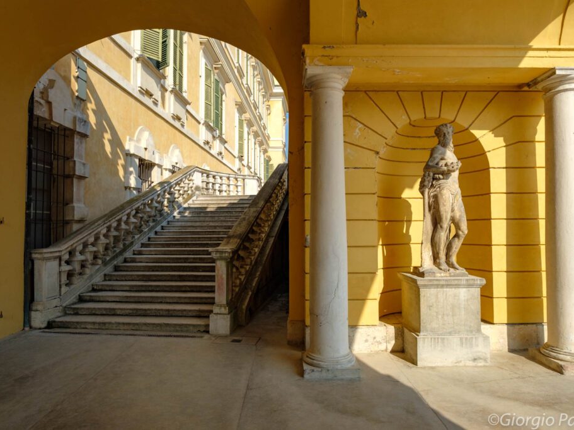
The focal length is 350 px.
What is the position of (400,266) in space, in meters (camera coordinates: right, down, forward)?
(1.70, 0.77, 5.21)

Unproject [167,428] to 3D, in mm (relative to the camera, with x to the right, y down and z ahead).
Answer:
(-954, 1713, 2812)

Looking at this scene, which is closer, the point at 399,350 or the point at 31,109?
the point at 399,350

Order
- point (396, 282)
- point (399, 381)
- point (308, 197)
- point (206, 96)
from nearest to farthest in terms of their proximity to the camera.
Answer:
point (399, 381), point (308, 197), point (396, 282), point (206, 96)

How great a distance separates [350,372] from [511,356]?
2185 millimetres

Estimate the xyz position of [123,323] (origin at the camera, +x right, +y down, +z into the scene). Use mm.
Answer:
(-2452, 1630, 5280)

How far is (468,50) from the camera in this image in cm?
399

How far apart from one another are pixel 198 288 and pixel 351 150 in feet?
11.6

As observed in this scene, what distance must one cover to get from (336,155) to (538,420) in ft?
9.81

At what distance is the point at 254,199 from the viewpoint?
7.17m

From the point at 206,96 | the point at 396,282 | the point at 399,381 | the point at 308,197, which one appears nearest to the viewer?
the point at 399,381

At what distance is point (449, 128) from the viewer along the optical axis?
13.9 feet

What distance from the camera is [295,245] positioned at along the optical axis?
15.8ft

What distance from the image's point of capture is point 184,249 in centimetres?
721

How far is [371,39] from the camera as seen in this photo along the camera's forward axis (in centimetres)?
406

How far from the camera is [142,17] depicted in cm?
556

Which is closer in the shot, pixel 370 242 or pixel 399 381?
pixel 399 381

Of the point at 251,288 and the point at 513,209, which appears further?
the point at 251,288

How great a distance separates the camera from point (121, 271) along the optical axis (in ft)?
22.2

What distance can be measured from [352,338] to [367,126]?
274 cm

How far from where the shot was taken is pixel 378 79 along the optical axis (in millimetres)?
4334

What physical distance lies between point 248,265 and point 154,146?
5816 millimetres

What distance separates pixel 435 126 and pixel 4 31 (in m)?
6.03
